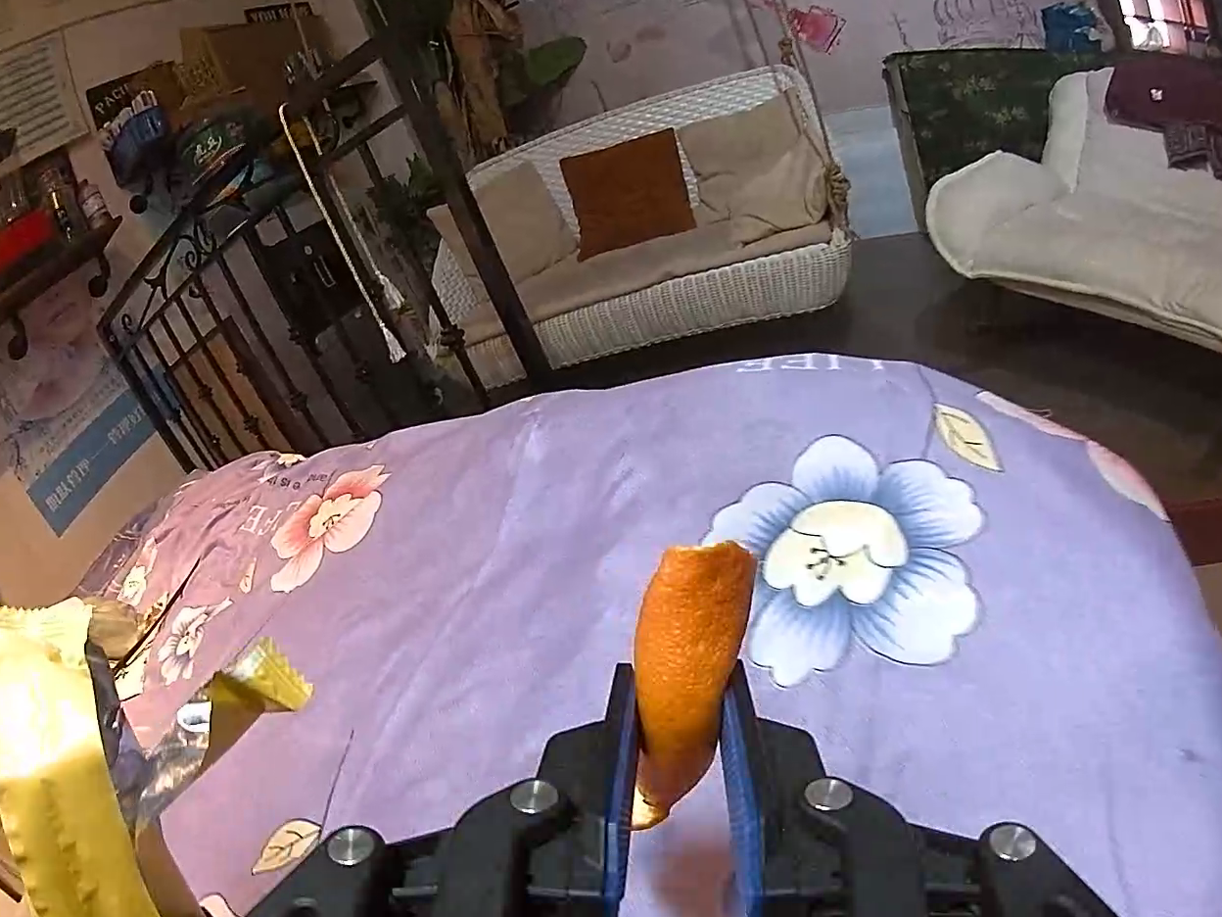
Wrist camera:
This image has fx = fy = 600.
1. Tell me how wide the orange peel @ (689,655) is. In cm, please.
about 1.6cm
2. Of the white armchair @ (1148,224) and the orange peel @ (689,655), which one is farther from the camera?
the white armchair
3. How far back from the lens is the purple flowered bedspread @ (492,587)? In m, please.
about 0.341m
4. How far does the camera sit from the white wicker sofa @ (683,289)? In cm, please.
about 120.5cm
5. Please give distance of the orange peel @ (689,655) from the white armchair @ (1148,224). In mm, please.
about 1315mm
